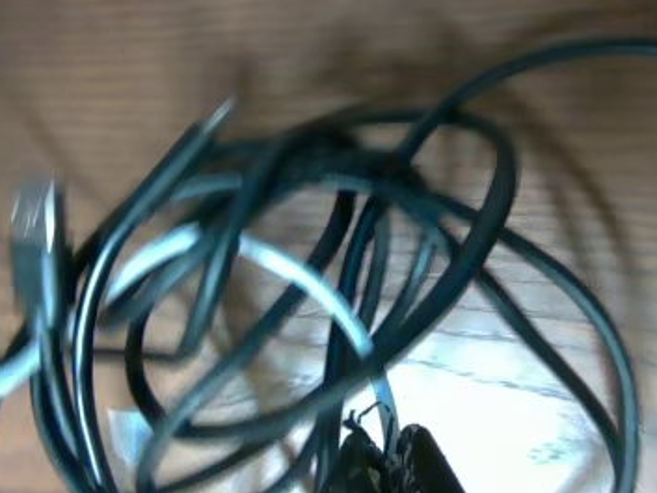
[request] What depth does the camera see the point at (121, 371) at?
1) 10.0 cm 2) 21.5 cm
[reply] 2
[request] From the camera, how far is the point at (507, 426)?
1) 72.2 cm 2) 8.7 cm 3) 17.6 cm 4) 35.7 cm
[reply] 3
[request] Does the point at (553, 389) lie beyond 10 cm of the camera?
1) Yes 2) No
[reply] 1
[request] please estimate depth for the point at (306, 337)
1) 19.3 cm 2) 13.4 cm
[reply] 1
